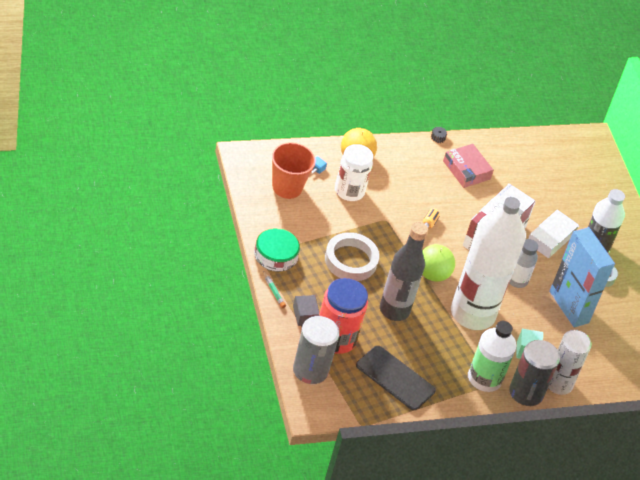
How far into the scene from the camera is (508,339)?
328.6 centimetres

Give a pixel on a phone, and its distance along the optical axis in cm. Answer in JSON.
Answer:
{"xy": [395, 377], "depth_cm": 334.4}

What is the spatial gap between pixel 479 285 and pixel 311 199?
0.426 m

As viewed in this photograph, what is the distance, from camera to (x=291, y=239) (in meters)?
3.488

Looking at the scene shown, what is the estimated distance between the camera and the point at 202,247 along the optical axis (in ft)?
14.989

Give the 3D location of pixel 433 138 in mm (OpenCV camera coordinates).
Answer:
(233, -208, 3770)

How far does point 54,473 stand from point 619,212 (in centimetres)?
139.8

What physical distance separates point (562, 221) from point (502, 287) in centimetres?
32.7

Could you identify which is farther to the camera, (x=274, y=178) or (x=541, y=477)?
(x=274, y=178)

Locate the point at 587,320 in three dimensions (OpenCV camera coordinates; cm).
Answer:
(51.0, 15.4, 350.5)

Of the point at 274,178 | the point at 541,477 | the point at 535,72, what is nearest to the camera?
the point at 541,477

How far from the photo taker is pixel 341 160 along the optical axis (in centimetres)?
358.5

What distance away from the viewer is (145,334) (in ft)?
14.308

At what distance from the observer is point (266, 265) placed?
11.366ft

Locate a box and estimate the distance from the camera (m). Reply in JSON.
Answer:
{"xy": [553, 233], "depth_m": 3.618}

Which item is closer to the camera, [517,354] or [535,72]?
[517,354]

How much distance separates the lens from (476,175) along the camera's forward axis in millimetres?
3690

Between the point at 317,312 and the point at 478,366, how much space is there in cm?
31.2

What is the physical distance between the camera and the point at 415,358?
133.50 inches
